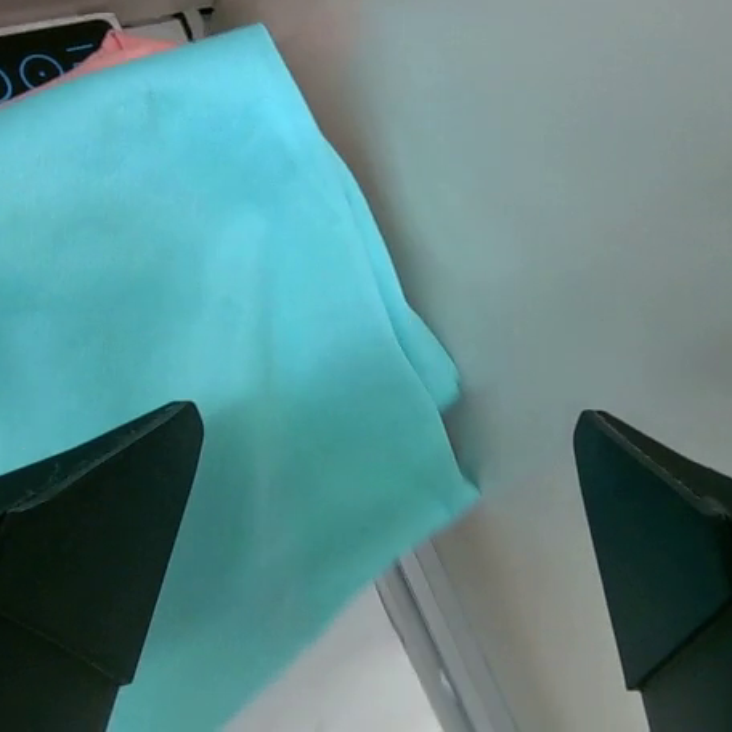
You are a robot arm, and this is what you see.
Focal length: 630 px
<question>Give me the fingertip distance to the metal rail near (435, 652). I need it in mm.</question>
<answer>188mm</answer>
